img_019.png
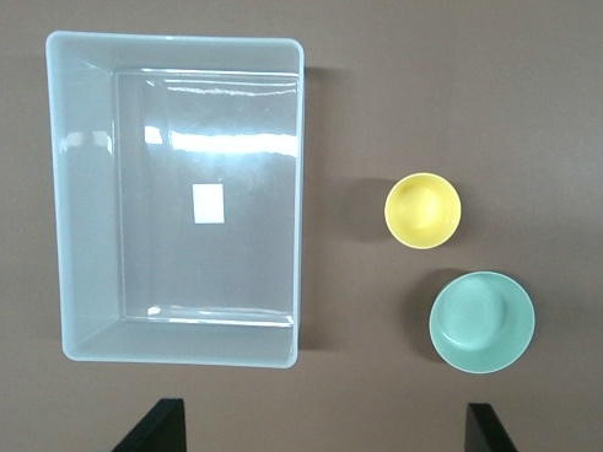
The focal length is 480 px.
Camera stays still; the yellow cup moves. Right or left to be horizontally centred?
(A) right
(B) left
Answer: (B)
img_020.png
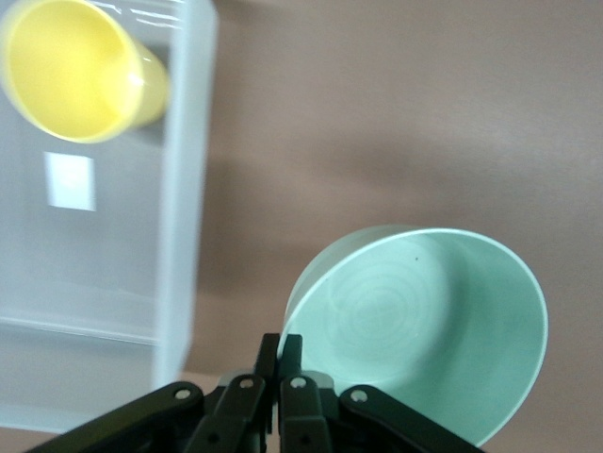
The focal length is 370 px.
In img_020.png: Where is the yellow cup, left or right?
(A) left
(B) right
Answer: (A)
